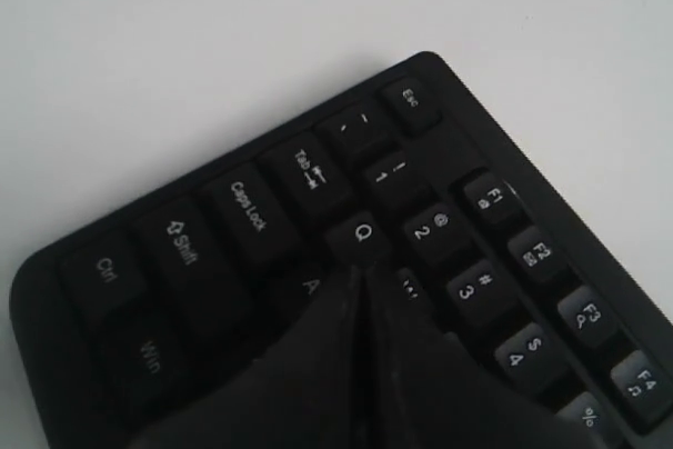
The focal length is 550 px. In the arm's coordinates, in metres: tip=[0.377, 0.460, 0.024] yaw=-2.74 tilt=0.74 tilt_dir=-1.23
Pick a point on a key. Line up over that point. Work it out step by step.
Key: at (307, 288)
Going straight down, the gripper lands at: (350, 344)
Gap right in the picture ~ -0.013 m
Gap up in the picture ~ 0.012 m
Picture right, in the arm's axes = (cos(yaw), sin(yaw)) = (cos(-2.74), sin(-2.74)) = (-0.920, -0.391)
Picture up, in the arm's axes = (-sin(yaw), cos(yaw)) = (0.391, -0.920)
Move = gap right * picture right + gap up * picture up = -0.013 * (-0.920, -0.391) + 0.012 * (0.391, -0.920) = (0.017, -0.006) m
Goal = tip + move = (0.377, 0.460) + (0.017, -0.006) = (0.394, 0.454) m
Distance to move = sqrt(0.017**2 + (-0.006)**2) = 0.018 m
Lined up to begin with (within 0.02 m)? 0.018 < 0.02, so yes
